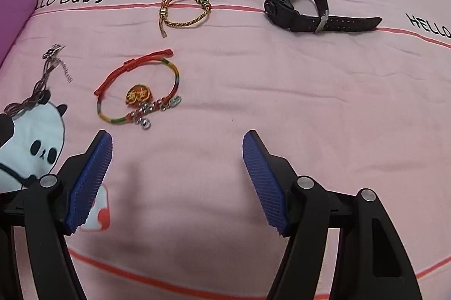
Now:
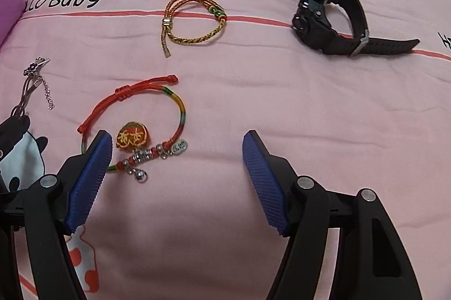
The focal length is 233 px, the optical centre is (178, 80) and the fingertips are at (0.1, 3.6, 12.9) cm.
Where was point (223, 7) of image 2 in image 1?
out of view
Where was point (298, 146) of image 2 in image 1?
[267, 97]
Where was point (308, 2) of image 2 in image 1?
out of view
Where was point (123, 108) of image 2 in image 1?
[130, 76]
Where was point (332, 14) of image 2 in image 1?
[301, 0]
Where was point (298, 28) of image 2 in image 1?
[268, 12]
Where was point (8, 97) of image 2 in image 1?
[27, 78]
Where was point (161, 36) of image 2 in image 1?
[159, 22]
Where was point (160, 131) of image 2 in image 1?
[160, 90]
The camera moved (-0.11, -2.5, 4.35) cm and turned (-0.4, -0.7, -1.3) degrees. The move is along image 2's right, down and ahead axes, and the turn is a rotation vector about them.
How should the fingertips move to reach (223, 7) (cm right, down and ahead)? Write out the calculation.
Match in image 1: out of view, so can't triangulate
Depth ≈ 19.0 cm
Right of the camera ≈ 3.9 cm
Down from the camera ≈ -6.3 cm
From the fingertips = (right, down, depth) − fingertips = (3.9, -6.3, 19.0) − (0.1, 3.6, 12.9) = (3.8, -9.9, 6.1) cm
Is that point where the fingertips would close? no
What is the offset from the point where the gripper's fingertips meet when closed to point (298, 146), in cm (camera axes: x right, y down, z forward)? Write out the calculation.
Match in image 1: (267, 97)
Lens distortion: too large to triangulate
Depth ≈ 11.7 cm
Right of the camera ≈ 6.9 cm
Down from the camera ≈ 3.8 cm
From the fingertips = (right, down, depth) − fingertips = (6.9, 3.8, 11.7) − (0.1, 3.6, 12.9) = (6.8, 0.2, -1.2) cm
Is that point where the fingertips would close? no
